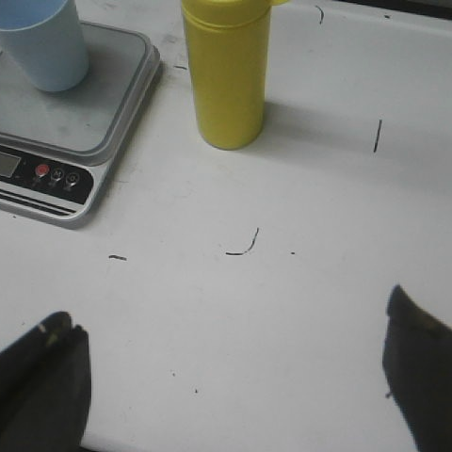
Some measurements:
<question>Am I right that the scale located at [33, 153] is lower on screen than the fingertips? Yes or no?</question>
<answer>no</answer>
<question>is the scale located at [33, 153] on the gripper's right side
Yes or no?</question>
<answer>no</answer>
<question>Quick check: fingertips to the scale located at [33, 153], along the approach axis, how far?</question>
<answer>about 31.0 centimetres</answer>
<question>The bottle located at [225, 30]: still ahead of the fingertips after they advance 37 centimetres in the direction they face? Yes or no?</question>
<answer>no</answer>
